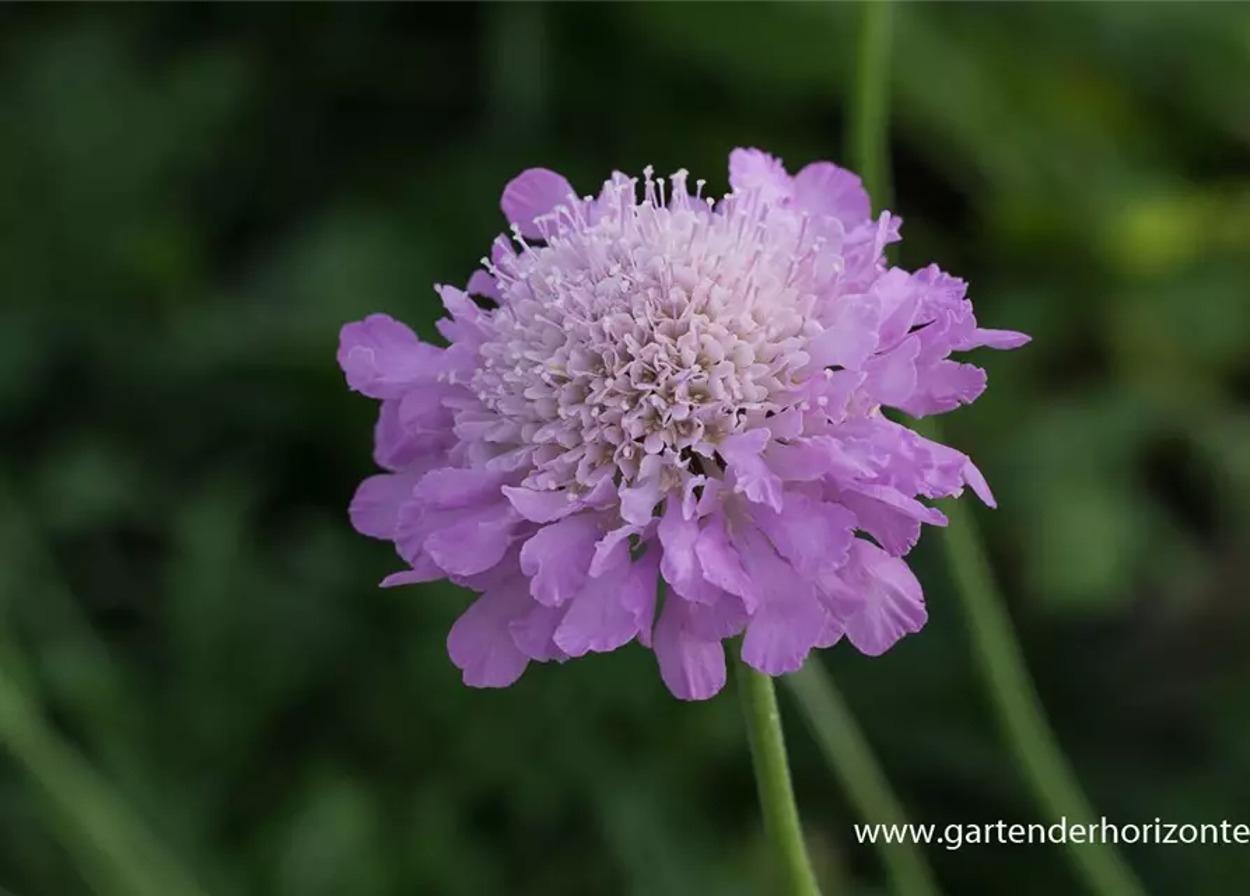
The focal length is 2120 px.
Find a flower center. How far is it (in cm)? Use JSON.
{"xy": [645, 333], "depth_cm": 15.4}
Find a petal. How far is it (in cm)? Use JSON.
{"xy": [778, 611], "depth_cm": 14.3}
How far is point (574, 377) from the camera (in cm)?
15.4
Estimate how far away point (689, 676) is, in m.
0.15
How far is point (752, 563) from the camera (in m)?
0.15
